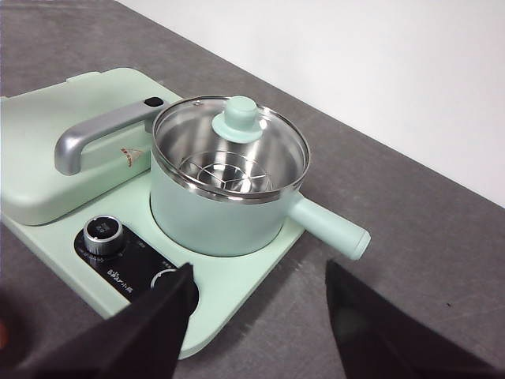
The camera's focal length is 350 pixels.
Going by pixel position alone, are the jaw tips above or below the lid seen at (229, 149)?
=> Below.
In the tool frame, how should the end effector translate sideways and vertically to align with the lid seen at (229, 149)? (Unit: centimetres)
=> Left: 3.5cm, down: 3.5cm.
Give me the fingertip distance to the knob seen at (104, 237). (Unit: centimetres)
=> Around 24.5cm.
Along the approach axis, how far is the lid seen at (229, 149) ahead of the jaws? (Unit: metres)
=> Around 0.297m.
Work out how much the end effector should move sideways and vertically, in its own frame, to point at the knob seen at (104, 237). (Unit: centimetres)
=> Left: 14.0cm, down: 8.6cm.
